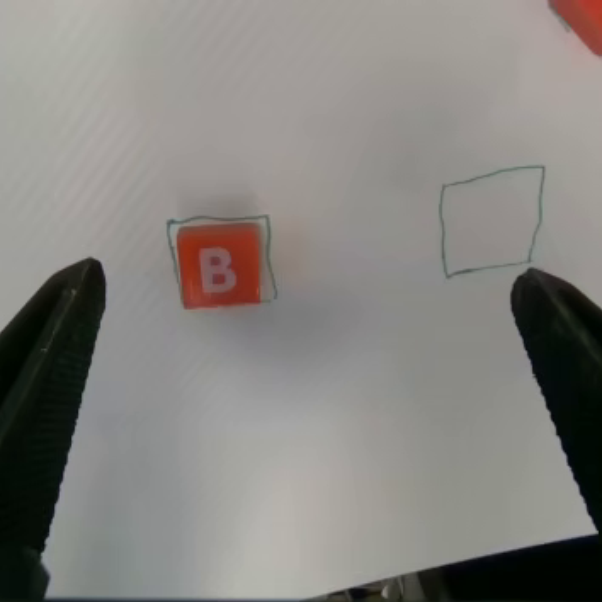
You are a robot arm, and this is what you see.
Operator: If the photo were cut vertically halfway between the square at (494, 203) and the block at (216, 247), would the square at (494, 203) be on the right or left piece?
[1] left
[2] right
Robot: 2
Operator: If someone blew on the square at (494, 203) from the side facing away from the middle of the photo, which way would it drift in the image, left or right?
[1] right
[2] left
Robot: 2
